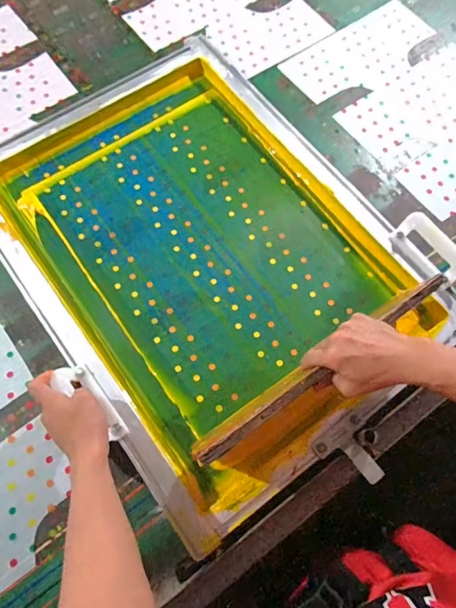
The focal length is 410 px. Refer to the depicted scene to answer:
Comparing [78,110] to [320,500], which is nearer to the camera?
[320,500]

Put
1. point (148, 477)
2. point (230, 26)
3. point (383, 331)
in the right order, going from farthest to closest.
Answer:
point (230, 26) > point (148, 477) > point (383, 331)

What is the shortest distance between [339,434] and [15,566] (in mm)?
455

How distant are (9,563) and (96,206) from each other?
0.549m

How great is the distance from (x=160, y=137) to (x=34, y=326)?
0.409 meters

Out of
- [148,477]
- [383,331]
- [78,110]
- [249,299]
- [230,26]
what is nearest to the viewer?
[383,331]

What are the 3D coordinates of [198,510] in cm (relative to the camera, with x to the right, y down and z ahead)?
(-3.8, 26.7, 50.4)

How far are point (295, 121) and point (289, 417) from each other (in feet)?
1.799

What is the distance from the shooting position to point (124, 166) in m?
0.764

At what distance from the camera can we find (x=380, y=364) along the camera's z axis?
430 mm

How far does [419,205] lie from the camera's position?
69.9cm

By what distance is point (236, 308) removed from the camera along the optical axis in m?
0.646

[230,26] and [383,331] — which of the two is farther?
[230,26]

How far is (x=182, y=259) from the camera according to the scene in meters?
0.683

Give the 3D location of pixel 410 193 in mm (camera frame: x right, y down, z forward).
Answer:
(322, -191, 719)

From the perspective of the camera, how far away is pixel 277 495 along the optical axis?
517 mm

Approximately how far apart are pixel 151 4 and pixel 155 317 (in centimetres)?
71.9

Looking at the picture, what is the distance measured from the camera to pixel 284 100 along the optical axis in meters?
0.808

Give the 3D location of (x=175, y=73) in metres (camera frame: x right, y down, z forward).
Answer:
(-0.098, -0.434, 0.832)

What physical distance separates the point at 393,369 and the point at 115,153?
61.9cm

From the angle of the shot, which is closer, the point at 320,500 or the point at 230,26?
the point at 320,500

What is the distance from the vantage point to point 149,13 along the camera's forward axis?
3.046ft

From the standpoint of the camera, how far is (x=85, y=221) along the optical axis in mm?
720
